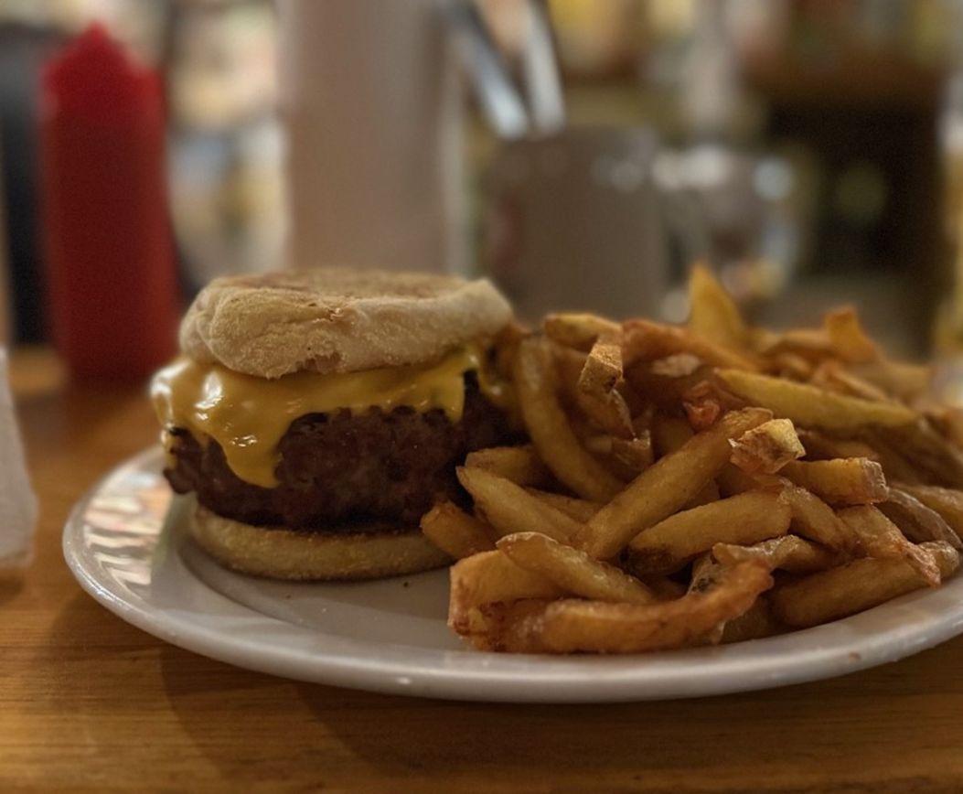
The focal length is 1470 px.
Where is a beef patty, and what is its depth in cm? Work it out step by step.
Location: (346, 467)
Edge pixels: (178, 490), (513, 438)
Size in the image = √((513 − 178)² + (490 − 438)²) = 339 px
True size ≈ 10.3 cm
Depth = focal length × true size / size in the image = 1470 × 10.3 / 339 = 44.7 cm
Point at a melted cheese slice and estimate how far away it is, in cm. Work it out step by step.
Location: (294, 397)
Edge pixels: (159, 417), (497, 385)
Size in the image = √((497 − 159)² + (417 − 385)²) = 340 px
True size ≈ 10.2 cm
Depth = focal length × true size / size in the image = 1470 × 10.2 / 340 = 44.1 cm
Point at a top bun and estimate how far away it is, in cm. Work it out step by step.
Location: (337, 320)
Edge pixels: (180, 331), (509, 311)
Size in the image = √((509 − 180)² + (331 − 311)²) = 330 px
True size ≈ 10.0 cm
Depth = focal length × true size / size in the image = 1470 × 10.0 / 330 = 44.5 cm
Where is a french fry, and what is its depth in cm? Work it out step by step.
Location: (639, 618)
Edge pixels: (503, 646), (770, 585)
Size in the image = √((770 − 503)² + (646 − 585)²) = 274 px
True size ≈ 6.7 cm
Depth = focal length × true size / size in the image = 1470 × 6.7 / 274 = 35.9 cm
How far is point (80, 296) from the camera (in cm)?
75.0
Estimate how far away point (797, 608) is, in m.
0.383
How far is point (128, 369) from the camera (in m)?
0.769
